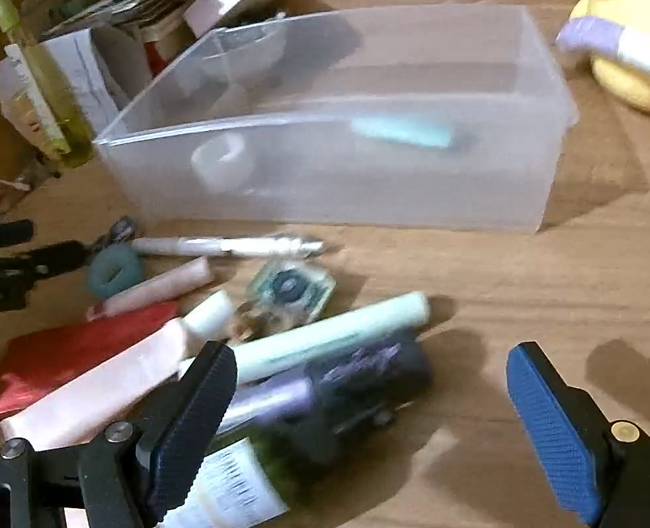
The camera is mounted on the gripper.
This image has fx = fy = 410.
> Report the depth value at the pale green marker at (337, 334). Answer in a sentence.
Its depth is about 16.4 cm.
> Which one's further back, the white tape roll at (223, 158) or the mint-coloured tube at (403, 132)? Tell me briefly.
Farther: the white tape roll
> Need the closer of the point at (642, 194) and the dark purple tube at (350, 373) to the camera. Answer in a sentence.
It's the dark purple tube at (350, 373).
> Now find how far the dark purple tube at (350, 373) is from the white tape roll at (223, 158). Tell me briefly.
About 12.8 cm apart.
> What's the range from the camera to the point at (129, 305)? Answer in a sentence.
The camera is 21.4 cm from the point at (129, 305).
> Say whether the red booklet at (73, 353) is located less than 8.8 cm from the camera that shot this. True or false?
false
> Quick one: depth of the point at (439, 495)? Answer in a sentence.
I'd say 13.1 cm.
